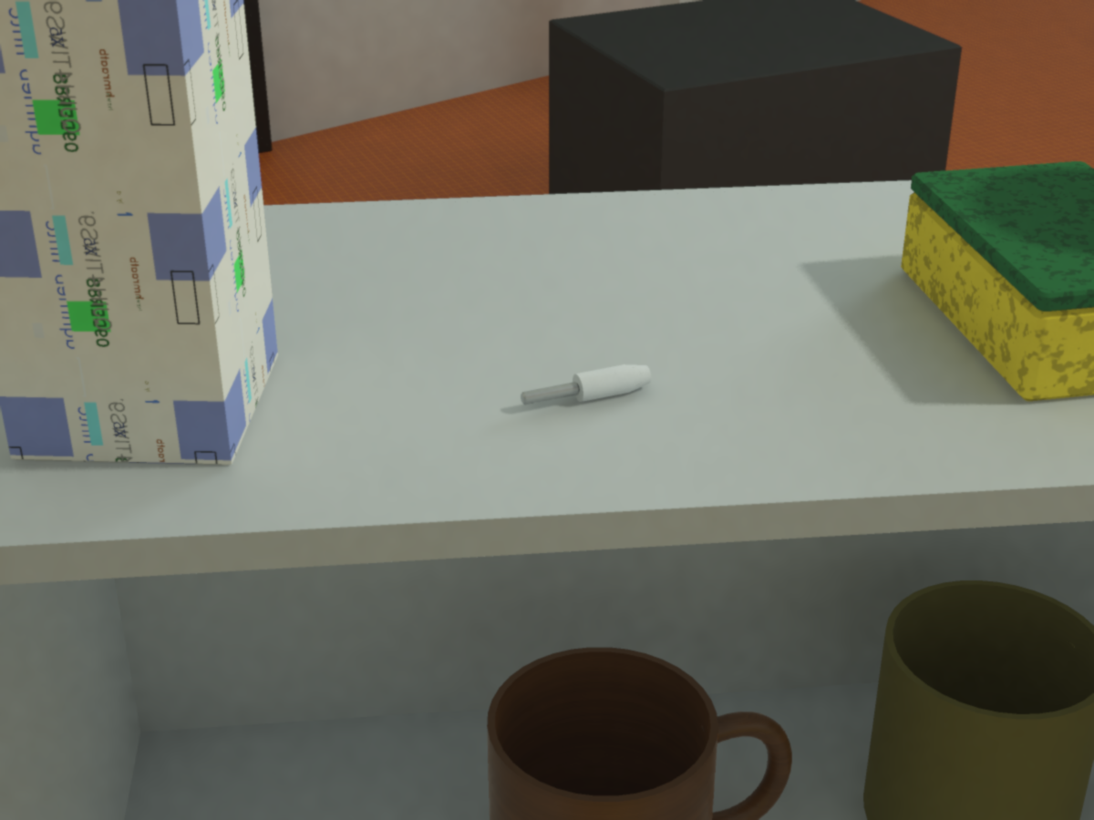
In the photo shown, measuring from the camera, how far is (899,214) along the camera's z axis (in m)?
0.598

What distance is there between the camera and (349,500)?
0.424m

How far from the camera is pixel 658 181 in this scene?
114.55 inches

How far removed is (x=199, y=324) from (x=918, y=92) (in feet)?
9.291

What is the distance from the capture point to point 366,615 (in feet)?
2.310

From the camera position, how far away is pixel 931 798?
628mm

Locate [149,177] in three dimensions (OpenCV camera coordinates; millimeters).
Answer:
(-101, -59, 397)

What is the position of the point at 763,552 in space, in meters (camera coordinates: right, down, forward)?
(0.099, 0.065, 0.709)

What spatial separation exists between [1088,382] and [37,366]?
0.306 m

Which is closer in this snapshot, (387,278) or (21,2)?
(21,2)

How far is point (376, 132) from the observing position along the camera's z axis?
13.452ft

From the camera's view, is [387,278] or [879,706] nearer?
[387,278]

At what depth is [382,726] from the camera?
0.727m

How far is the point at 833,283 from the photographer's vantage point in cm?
54.4

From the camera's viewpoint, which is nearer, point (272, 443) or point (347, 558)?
point (347, 558)

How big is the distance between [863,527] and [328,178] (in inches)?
137.62

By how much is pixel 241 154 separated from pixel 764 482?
0.174 metres

